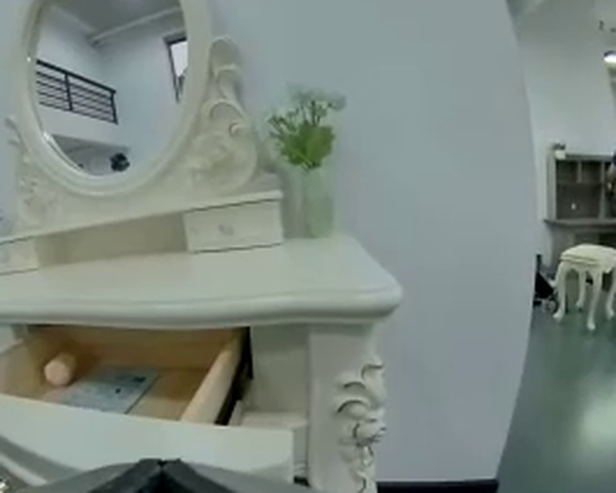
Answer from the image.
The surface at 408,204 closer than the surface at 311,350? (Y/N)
N
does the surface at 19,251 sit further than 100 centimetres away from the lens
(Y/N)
N
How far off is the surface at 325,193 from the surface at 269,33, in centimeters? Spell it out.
Thirty-six centimetres
